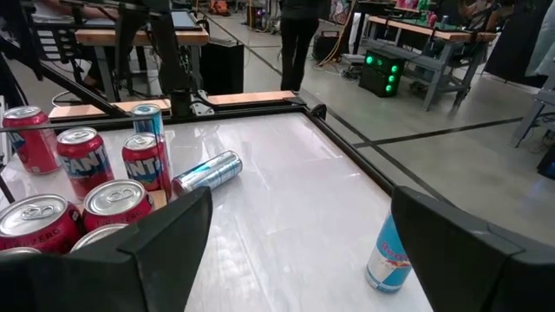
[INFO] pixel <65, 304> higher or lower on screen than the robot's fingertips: lower
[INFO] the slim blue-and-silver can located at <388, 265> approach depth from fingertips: 0.19 meters
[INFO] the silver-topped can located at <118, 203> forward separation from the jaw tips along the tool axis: 0.14 meters
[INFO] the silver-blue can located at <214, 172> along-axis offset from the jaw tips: 0.38 meters
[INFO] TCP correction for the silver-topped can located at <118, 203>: left: 0.16 meters and down: 0.08 meters
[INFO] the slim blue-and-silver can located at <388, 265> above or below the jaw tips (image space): below
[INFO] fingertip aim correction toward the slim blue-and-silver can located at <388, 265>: right: 0.13 meters and down: 0.21 meters
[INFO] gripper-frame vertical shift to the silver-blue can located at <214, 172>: down: 0.16 meters
